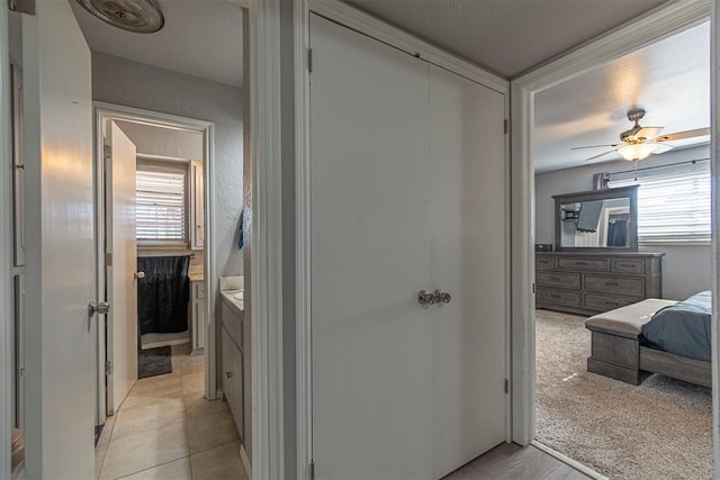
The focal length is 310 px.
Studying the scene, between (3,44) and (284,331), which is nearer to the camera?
(3,44)

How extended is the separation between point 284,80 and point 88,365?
1401 millimetres

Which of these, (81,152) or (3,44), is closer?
(3,44)

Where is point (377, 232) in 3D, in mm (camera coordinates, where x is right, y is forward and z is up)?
(75, 1352, 34)

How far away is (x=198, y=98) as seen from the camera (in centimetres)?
228

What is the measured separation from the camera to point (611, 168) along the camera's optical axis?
192 inches

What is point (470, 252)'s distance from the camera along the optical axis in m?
1.69

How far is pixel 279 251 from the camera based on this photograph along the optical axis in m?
1.14

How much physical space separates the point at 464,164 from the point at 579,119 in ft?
7.61

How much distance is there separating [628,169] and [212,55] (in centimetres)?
564

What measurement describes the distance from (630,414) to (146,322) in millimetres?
4382

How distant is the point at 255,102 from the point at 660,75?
9.25ft

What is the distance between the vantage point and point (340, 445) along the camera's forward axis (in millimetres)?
1245

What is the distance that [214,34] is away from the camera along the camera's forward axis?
181 cm

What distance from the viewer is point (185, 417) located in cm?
209

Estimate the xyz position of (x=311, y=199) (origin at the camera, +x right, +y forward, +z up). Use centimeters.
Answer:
(-19, 119, 15)

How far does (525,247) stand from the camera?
6.01 feet

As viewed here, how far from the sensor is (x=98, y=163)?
2.02m

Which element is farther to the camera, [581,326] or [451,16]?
[581,326]

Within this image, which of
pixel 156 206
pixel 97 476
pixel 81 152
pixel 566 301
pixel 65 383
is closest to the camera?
pixel 65 383

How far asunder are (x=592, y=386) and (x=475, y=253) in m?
1.89

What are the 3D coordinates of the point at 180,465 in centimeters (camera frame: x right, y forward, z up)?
(-95, 167, -120)

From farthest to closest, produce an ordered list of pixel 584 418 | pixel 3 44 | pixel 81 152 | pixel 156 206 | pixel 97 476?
pixel 156 206, pixel 584 418, pixel 97 476, pixel 81 152, pixel 3 44
